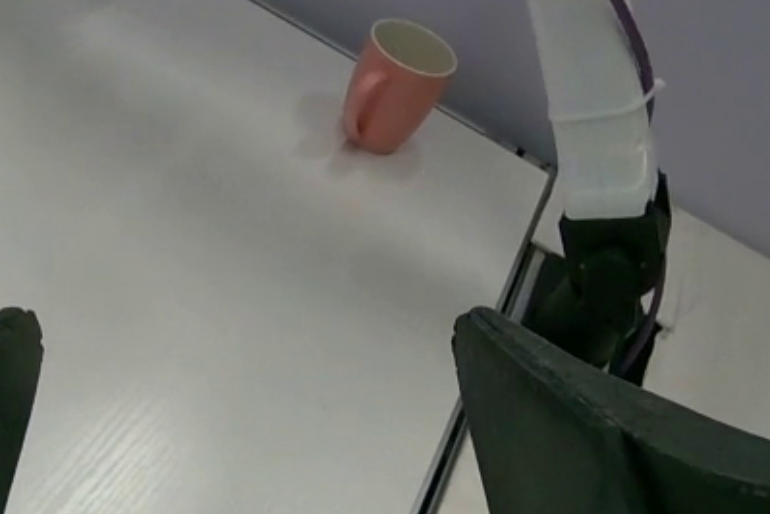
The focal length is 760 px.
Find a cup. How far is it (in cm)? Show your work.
Location: (406, 66)
Endpoints: (369, 150), (423, 27)
Size in the image = √((423 - 369)² + (150 - 27)²) = 134 px
Physical size ≈ 12.1 cm
Distance = focal length · physical size / size in the image = 760 · 12.1 / 134 = 68.6 cm
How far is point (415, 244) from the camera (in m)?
0.640
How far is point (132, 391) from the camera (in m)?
0.458
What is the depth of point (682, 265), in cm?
74.0
